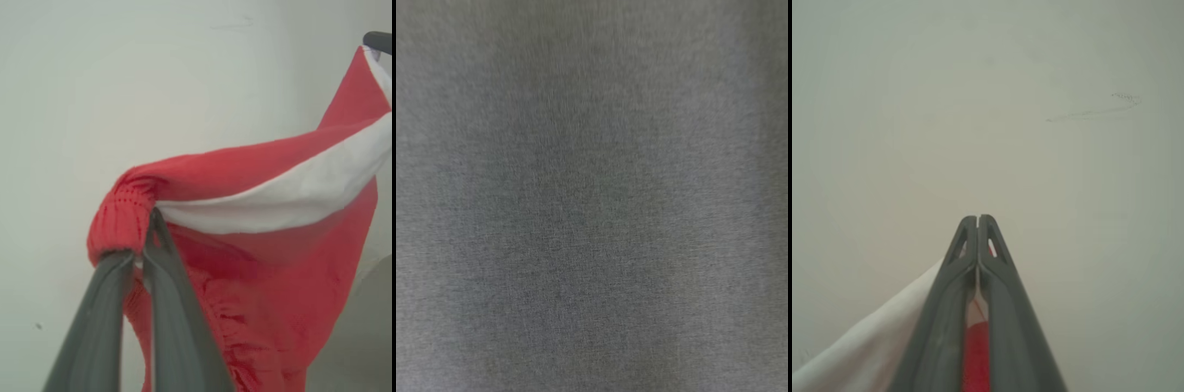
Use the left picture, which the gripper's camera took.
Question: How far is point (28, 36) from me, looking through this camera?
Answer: 0.298 m

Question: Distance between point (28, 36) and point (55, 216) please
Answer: 0.234 m

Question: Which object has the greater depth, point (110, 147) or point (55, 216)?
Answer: point (110, 147)

